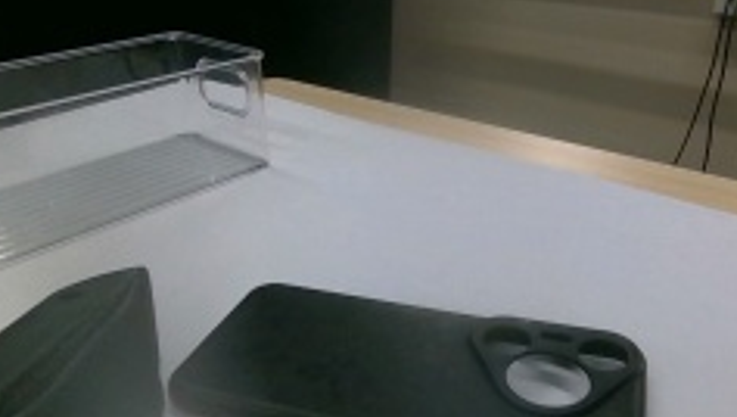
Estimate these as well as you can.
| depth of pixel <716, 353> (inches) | 10.1 |
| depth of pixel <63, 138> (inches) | 13.5 |
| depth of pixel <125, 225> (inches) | 14.9 |
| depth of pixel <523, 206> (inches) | 15.0 |
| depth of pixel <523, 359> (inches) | 9.6 |
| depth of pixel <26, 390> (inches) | 2.6 |
